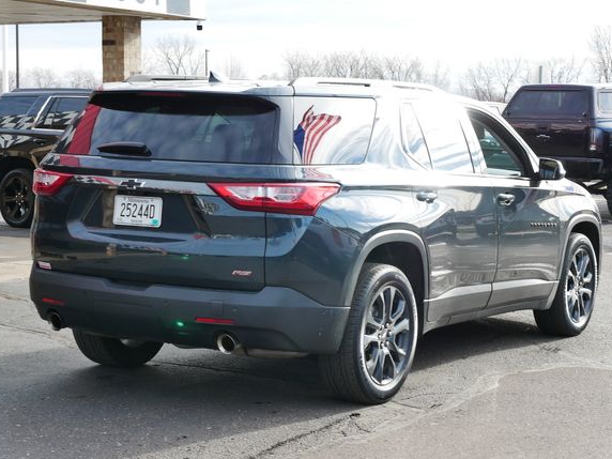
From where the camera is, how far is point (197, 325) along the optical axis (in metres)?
5.42

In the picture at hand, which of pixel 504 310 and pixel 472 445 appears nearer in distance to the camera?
pixel 472 445

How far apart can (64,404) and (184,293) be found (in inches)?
37.8

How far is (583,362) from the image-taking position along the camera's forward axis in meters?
7.04

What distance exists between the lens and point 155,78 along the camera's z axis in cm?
671

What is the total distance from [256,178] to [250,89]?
48 cm

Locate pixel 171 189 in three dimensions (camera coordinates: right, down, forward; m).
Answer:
(-0.64, -0.19, 5.49)

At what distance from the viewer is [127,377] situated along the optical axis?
6.48m

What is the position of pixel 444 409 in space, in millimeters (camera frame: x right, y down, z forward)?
(705, 914, 5832)

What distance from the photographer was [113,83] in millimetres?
6063

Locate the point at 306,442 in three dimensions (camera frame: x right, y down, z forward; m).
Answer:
(0.00, 0.97, 5.21)

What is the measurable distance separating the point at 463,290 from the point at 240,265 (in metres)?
1.72

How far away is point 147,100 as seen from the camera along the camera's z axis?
580 cm

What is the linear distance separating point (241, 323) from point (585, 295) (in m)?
3.49

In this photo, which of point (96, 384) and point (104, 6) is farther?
point (104, 6)

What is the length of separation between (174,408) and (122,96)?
5.28 feet

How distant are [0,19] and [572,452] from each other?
20868 millimetres

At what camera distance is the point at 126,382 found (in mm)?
6344

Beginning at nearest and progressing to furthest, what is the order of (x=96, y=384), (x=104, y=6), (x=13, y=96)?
(x=96, y=384)
(x=13, y=96)
(x=104, y=6)

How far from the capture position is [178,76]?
6.72 meters

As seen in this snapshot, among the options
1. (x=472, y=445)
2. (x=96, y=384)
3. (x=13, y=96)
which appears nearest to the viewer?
(x=472, y=445)

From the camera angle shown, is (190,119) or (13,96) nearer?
(190,119)

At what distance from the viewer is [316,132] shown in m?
5.61
